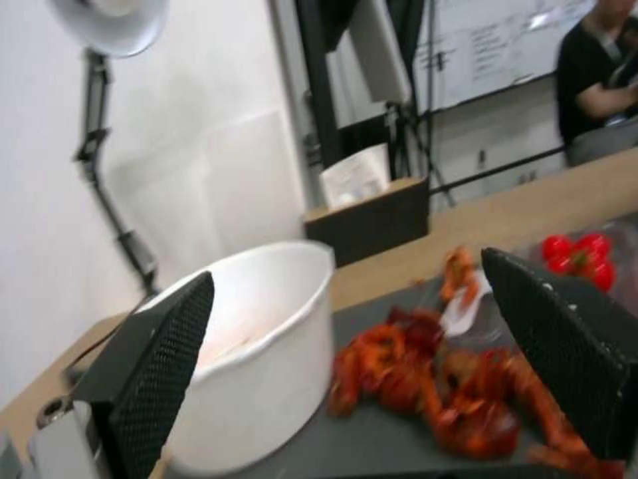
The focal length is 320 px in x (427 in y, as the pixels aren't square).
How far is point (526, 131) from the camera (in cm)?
246.1
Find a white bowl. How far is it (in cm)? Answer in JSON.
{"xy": [260, 381], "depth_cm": 25.8}
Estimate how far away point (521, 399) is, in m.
0.232
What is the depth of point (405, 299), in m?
0.431
